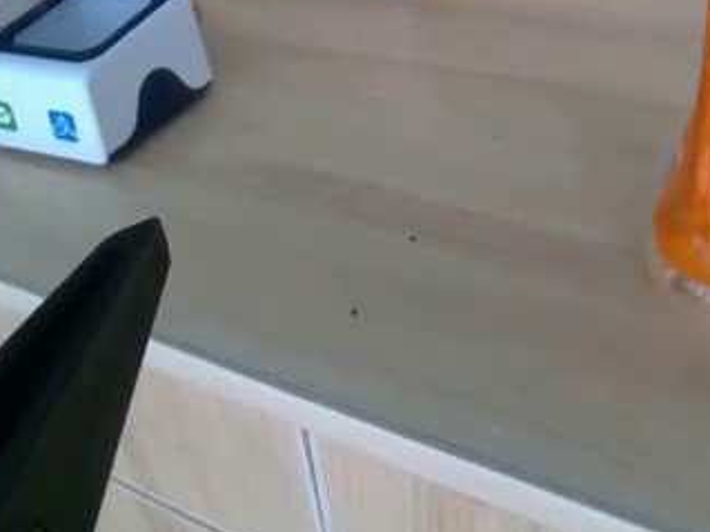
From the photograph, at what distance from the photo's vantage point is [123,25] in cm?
41.7

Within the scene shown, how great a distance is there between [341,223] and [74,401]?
0.277 metres

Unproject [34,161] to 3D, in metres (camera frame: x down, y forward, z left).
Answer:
(-0.060, 0.434, 0.185)

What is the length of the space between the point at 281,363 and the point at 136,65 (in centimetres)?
21.8

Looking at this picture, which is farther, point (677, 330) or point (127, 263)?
point (677, 330)

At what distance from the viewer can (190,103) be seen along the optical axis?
47.4cm

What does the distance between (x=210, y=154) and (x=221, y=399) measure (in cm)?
16.9

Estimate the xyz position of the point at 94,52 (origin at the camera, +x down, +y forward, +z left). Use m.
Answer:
(-0.114, 0.398, 0.138)

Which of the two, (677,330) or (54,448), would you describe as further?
(677,330)

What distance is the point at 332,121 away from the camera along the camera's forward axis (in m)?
0.441

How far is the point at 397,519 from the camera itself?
0.943 ft

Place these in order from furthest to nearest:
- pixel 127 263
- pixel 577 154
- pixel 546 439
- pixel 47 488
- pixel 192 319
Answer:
pixel 577 154
pixel 192 319
pixel 546 439
pixel 127 263
pixel 47 488

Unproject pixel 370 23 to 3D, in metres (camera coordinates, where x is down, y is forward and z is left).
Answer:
(-0.184, 0.555, -0.013)

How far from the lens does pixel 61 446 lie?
82 millimetres

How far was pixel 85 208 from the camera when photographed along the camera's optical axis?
0.391m

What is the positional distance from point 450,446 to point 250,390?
0.084 m

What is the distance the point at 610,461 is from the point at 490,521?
48 millimetres

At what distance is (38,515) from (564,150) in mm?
360

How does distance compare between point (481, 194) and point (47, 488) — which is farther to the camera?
point (481, 194)

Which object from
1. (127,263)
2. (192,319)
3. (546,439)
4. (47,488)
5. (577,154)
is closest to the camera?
(47,488)

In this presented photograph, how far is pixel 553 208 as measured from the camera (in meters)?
0.354

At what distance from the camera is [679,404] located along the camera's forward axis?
0.254 metres

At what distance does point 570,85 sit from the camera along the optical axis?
1.474ft
